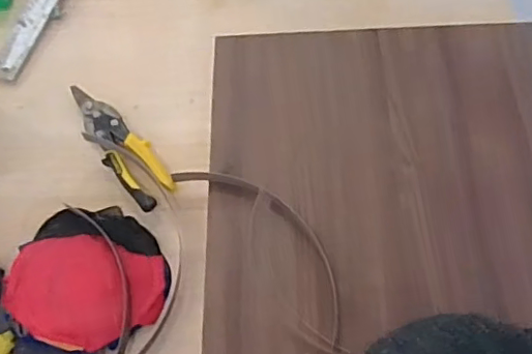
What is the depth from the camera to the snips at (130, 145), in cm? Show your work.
Edge pixels: (71, 91), (155, 196)
Actual span parallel to the image plane ≈ 17.8 cm
Span in pixels = √((155 − 71)² + (196 − 91)²) = 134 px
Focal length ≈ 590 px
Depth = focal length × actual span ÷ span in pixels = 590 × 17.8 ÷ 134 = 78.4 cm
